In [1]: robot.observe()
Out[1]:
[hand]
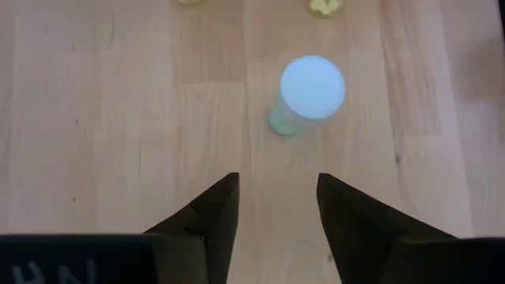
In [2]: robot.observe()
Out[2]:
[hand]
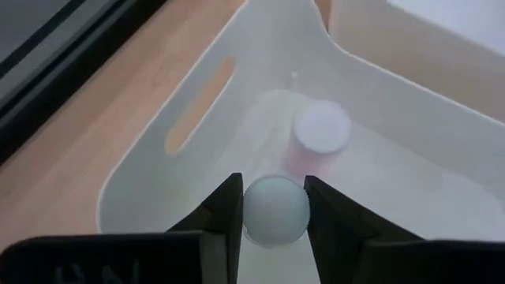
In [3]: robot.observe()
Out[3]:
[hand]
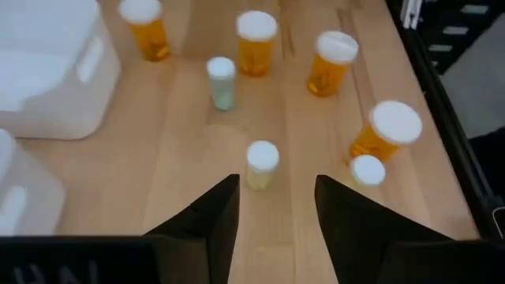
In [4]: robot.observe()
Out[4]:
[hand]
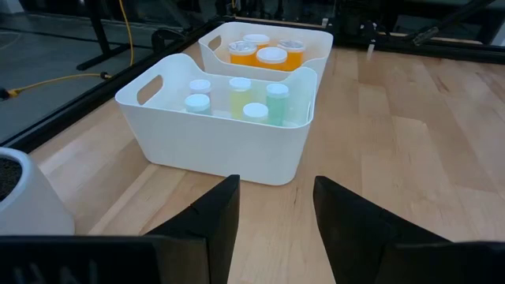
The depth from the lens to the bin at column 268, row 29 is 46.1 centimeters.
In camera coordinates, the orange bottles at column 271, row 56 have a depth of 37.6 centimeters.
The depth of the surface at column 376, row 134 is 34.5 centimeters.
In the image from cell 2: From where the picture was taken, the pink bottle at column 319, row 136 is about 11.2 centimeters away.
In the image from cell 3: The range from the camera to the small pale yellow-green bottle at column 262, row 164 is 20.7 centimeters.
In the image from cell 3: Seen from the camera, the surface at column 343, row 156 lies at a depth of 28.4 centimeters.
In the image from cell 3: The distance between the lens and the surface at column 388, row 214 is 6.9 centimeters.
